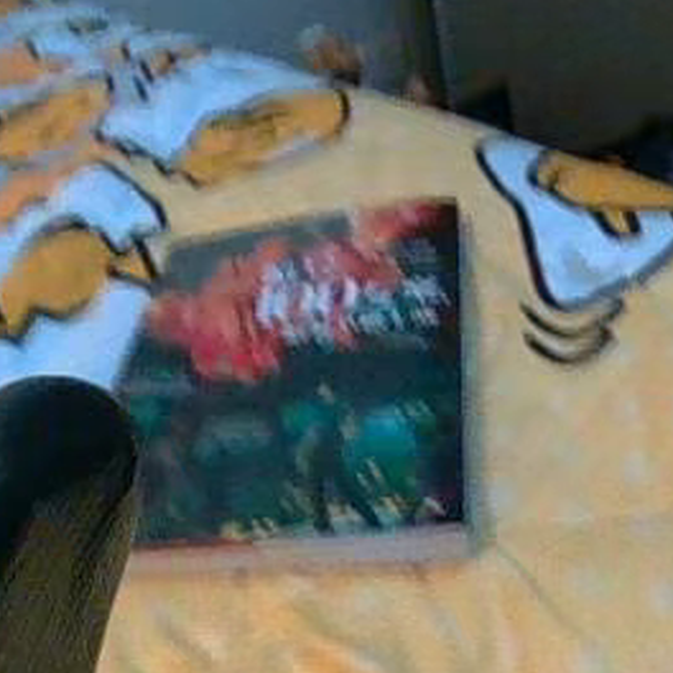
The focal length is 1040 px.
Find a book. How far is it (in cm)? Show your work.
Position in the image: (302, 376)
Endpoints: (120, 382), (464, 364)
Apparent size = √((464 - 120)² + (382 - 364)²) = 344 px
Real size ≈ 13.6 cm
Depth = focal length · real size / apparent size = 1040 · 13.6 / 344 = 41.1 cm
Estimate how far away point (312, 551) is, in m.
0.33
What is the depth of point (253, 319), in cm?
43.1
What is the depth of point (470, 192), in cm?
50.1
